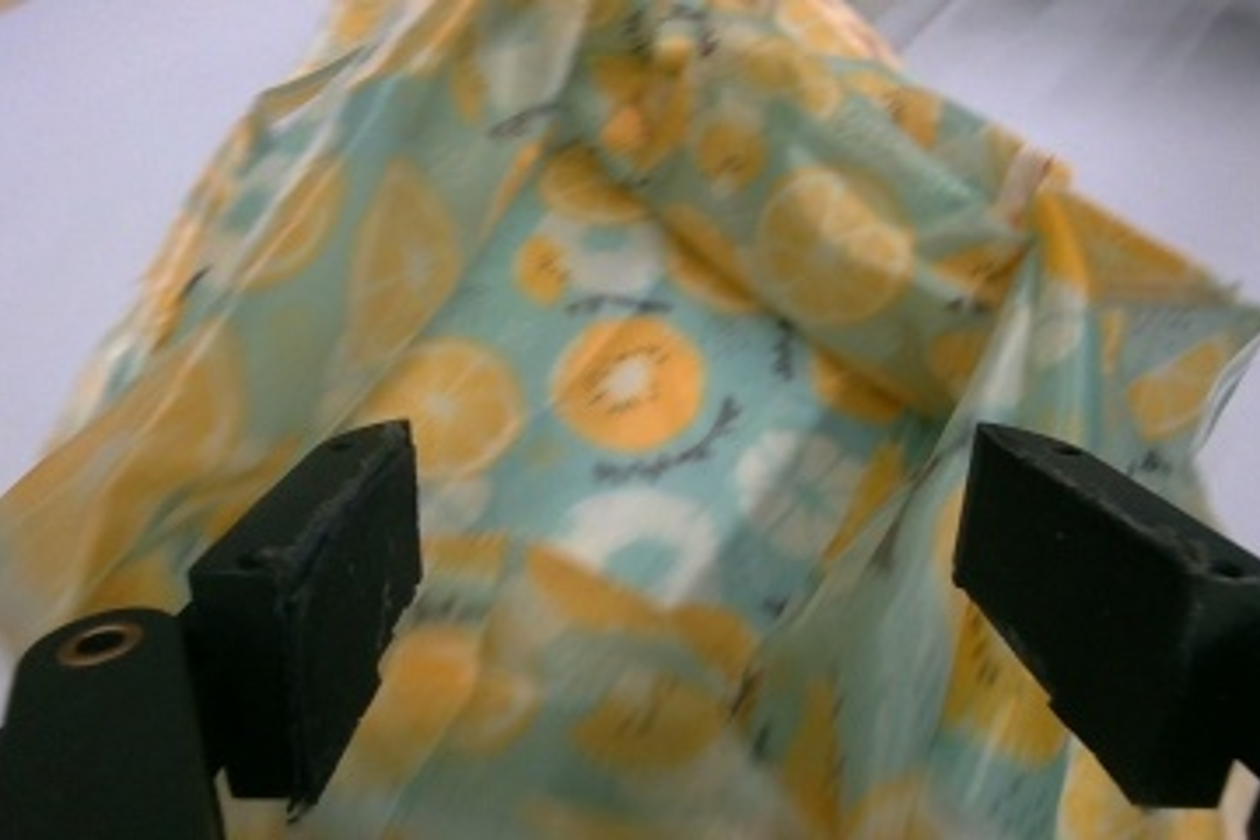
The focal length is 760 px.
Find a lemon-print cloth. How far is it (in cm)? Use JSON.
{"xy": [610, 236], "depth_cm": 26.1}
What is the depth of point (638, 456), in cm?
22.4
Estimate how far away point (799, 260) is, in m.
0.219
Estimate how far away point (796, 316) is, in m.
0.234
